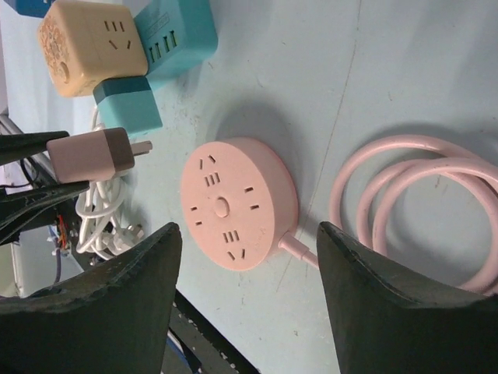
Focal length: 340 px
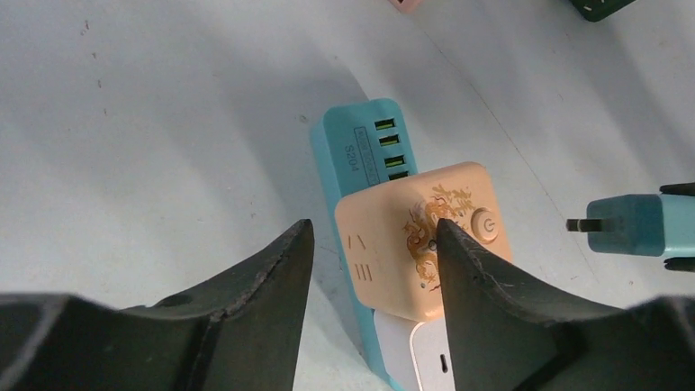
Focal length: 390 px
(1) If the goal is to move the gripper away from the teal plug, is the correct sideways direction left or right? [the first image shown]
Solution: right
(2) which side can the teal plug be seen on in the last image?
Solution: right
